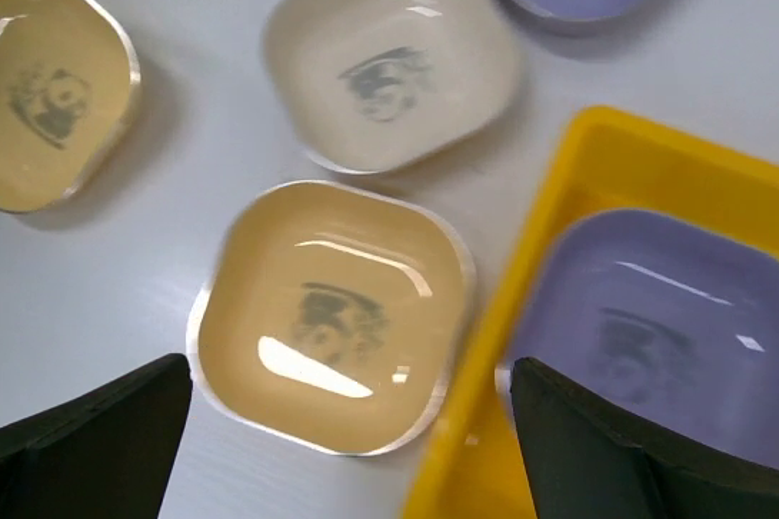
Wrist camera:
Moving the cream plate at (393,57) horizontally to reach the lavender plate at (679,322): right or left? -> right
With fingers that open to 90 mm, is the tan-yellow plate at (326,323) narrow enough for the gripper to close around it? -> No.
As the camera sees it, how much left or right, up or down, and forward or back does the tan-yellow plate at (326,323) need to travel to get to the cream plate at (393,57)? Measure in mm. No need to be exact. Use signs: + is right and up and forward. -> (42, 177, 36)
Which direction on screen, down or up, brings the cream plate at (393,57) to the lavender plate at (679,322)? -> down
